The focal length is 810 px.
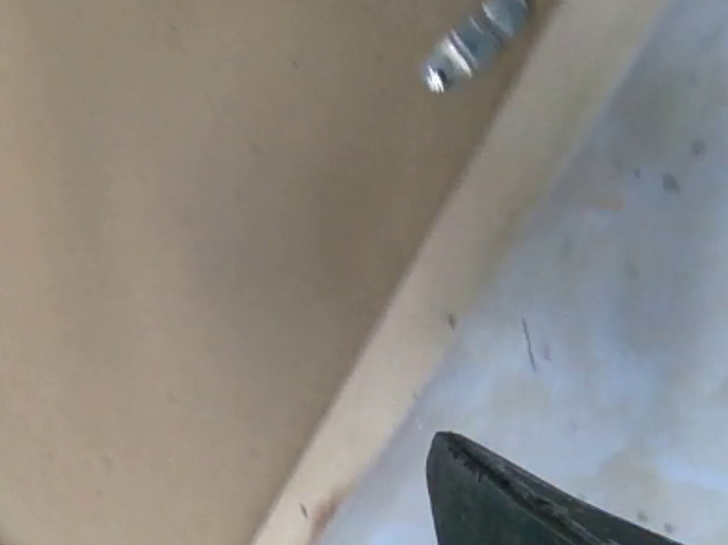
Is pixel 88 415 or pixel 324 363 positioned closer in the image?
pixel 324 363

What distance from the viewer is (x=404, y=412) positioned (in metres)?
0.199

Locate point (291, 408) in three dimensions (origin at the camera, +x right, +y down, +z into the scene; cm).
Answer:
(-1.9, 3.6, 21.0)

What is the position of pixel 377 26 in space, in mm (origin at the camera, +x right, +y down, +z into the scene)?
(2, -51, 177)

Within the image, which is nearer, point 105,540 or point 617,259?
point 617,259

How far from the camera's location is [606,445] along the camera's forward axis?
186 mm

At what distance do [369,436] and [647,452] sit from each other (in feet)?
0.204

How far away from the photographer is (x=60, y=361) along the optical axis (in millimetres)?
236

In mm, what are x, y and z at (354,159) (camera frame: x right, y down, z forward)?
(-3, -25, 187)

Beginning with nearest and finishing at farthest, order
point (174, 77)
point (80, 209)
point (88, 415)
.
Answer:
point (174, 77) → point (80, 209) → point (88, 415)

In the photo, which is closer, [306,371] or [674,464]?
[674,464]

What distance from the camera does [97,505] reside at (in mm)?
246

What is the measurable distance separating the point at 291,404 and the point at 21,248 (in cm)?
9.5

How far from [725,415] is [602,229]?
1.78 inches

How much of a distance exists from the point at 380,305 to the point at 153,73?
80mm

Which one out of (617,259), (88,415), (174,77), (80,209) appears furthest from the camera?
(88,415)

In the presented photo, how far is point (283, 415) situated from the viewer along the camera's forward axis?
212mm

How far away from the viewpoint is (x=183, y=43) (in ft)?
0.632

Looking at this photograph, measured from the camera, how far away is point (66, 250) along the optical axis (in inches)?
8.77

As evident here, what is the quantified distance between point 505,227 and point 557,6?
0.044 metres

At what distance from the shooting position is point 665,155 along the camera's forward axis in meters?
0.167

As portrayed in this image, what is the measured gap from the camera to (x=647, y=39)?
0.163 meters

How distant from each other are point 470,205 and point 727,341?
56mm
